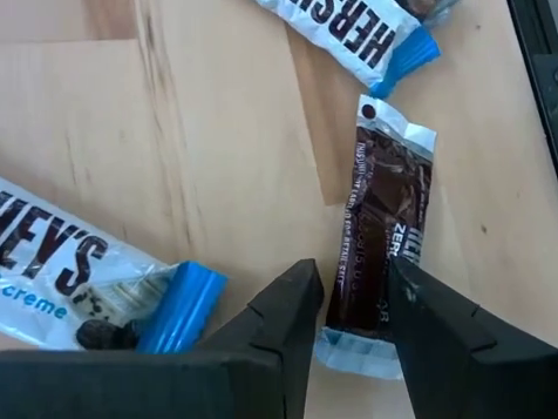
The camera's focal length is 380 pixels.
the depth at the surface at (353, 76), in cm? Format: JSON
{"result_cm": 11.5}
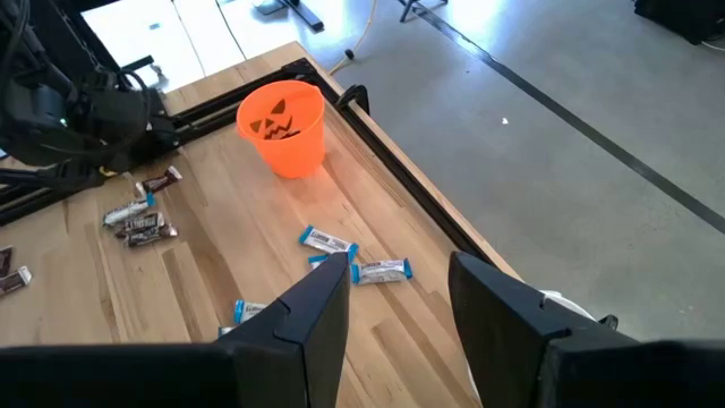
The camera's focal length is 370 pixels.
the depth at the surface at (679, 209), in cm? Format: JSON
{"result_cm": 156.5}
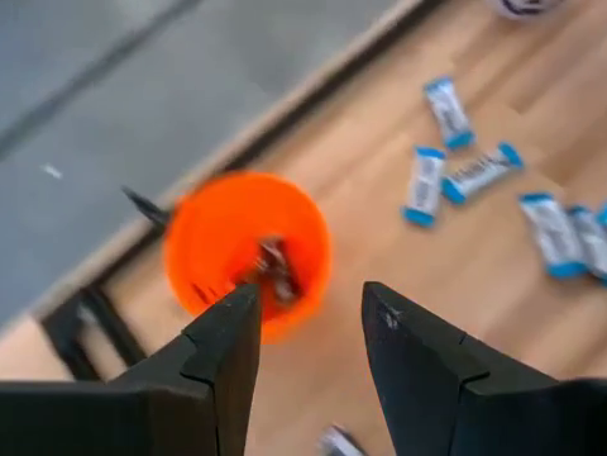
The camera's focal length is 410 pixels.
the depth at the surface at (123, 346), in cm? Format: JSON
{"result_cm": 43.5}
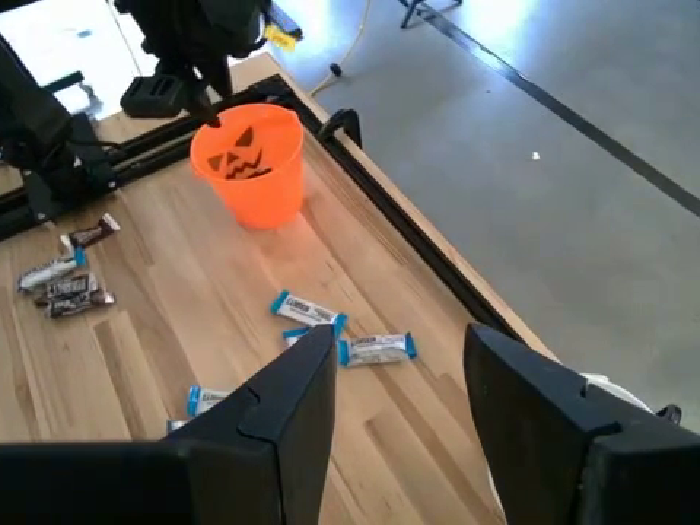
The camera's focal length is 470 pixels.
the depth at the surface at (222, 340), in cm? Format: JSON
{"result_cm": 58.7}
